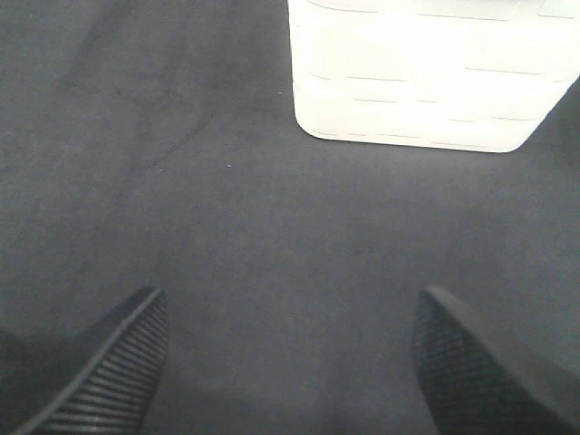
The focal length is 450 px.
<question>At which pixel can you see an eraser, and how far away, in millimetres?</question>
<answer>The camera can't see the eraser from here.</answer>
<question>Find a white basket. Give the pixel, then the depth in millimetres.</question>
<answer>(417,72), 338 millimeters</answer>
